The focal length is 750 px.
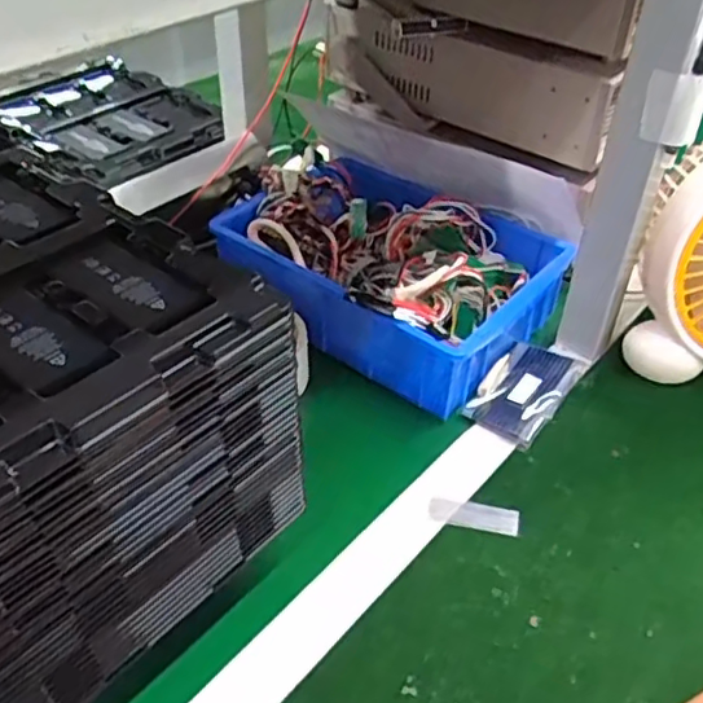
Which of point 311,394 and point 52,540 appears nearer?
point 52,540

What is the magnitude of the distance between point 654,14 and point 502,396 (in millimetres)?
507

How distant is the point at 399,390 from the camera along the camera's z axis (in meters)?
0.66

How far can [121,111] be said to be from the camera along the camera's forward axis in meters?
0.95

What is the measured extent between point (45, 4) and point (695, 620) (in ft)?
1.66

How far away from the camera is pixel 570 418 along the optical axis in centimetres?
63.8

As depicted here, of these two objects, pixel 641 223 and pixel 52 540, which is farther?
pixel 641 223

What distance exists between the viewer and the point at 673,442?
620mm

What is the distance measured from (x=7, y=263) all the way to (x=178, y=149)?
1.652ft

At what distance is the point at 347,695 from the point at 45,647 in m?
0.18

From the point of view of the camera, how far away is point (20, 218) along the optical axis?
0.46 meters

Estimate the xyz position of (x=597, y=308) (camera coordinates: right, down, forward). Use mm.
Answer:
(267, -46, 811)

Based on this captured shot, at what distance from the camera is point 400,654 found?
0.48 metres

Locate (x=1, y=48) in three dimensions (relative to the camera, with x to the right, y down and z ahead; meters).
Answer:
(-0.093, -0.081, 0.203)

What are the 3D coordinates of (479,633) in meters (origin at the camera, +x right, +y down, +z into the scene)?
(0.084, 0.185, 0.490)

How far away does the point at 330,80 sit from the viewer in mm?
906

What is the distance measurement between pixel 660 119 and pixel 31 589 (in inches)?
21.02

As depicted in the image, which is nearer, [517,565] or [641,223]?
[517,565]

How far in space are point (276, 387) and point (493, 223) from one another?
1.274 feet

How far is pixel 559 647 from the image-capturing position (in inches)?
19.00

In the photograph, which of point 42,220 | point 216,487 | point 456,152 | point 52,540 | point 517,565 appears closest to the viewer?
point 52,540

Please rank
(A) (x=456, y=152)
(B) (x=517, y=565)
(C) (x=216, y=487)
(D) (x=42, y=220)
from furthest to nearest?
(A) (x=456, y=152)
(B) (x=517, y=565)
(D) (x=42, y=220)
(C) (x=216, y=487)

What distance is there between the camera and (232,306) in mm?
382
